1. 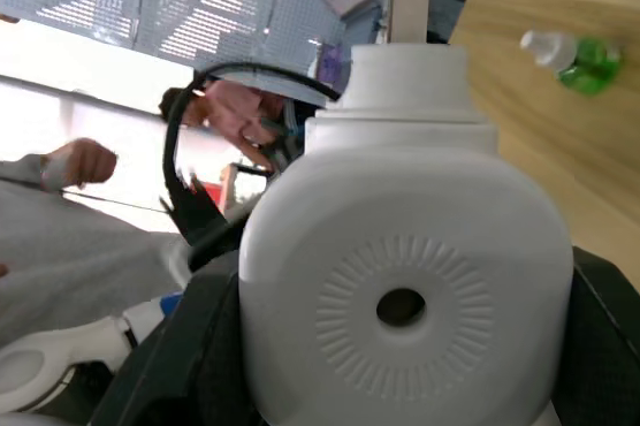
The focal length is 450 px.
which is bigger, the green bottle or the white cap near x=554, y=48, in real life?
green bottle
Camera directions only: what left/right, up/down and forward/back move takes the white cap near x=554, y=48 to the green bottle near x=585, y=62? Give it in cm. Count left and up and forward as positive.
-2.8, -0.9, 0.6
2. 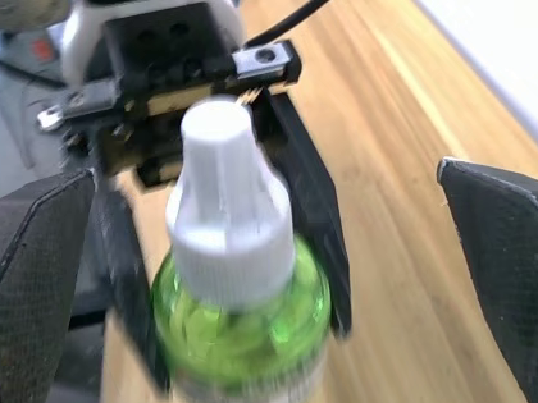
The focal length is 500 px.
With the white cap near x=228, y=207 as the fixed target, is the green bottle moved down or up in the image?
up
